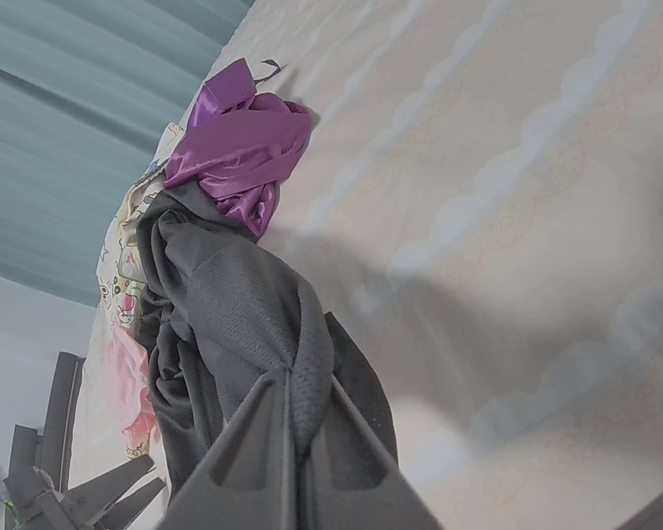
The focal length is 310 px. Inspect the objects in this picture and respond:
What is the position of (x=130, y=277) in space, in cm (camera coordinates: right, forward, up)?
(-20.4, 27.5, -1.9)

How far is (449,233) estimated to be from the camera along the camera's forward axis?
0.438 feet

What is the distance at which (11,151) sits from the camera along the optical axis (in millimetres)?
1046

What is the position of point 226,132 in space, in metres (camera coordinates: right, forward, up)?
(-0.086, 0.227, 0.109)

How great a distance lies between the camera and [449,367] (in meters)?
0.12

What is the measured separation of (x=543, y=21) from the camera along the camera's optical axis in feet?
0.36

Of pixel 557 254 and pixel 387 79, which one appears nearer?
pixel 557 254

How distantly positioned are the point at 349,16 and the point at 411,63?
14.5 centimetres

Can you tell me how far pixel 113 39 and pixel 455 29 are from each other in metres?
1.52

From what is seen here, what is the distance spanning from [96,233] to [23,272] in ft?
2.88

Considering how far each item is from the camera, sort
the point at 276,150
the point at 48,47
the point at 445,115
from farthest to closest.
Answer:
the point at 48,47, the point at 276,150, the point at 445,115

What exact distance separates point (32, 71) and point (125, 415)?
65.29 inches

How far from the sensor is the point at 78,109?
3.475 feet

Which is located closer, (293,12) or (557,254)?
(557,254)

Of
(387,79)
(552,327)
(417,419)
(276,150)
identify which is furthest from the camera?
(276,150)

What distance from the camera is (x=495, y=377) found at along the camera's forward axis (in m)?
0.10

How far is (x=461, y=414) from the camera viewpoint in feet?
0.36

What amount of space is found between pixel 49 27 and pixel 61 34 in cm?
7.2

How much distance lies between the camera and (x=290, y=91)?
0.970 feet

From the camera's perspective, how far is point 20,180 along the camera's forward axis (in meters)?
1.19

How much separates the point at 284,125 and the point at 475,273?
18.7cm

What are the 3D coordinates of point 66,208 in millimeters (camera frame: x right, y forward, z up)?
(-1620, 1438, 291)

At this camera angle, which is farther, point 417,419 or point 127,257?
point 127,257
